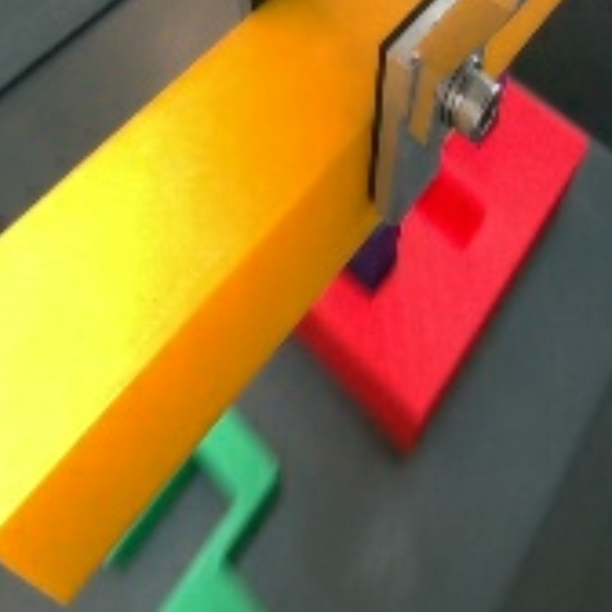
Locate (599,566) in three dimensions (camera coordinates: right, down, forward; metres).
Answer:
(0.173, 0.115, 0.343)

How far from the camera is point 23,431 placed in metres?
0.098

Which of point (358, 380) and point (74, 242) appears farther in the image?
point (358, 380)

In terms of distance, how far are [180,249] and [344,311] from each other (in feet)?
0.924

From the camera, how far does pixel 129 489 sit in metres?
0.119

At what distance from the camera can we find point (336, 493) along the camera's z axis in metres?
0.400

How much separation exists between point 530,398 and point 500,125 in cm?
16.2

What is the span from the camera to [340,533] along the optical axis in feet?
1.279

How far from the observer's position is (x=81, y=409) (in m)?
0.099

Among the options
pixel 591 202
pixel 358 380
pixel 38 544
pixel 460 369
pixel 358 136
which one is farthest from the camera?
pixel 591 202

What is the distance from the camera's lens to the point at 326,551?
0.386 meters

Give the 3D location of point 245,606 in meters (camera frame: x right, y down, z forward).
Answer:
(-0.035, 0.132, 0.346)

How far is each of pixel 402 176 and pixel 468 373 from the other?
1.057 ft

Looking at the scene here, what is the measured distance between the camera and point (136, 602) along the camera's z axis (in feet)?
1.230

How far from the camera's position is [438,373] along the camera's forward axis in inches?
14.65

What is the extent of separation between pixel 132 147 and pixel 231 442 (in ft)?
0.903

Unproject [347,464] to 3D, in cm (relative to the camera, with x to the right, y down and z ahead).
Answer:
(3.0, 8.3, 40.7)

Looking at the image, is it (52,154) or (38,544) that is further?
(52,154)

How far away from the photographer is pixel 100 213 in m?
0.115

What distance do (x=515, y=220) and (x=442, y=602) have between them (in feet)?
0.672

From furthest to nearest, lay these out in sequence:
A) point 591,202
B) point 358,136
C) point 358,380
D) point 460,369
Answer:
point 591,202 → point 460,369 → point 358,380 → point 358,136

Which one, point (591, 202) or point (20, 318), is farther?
point (591, 202)

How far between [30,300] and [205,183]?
0.038 metres
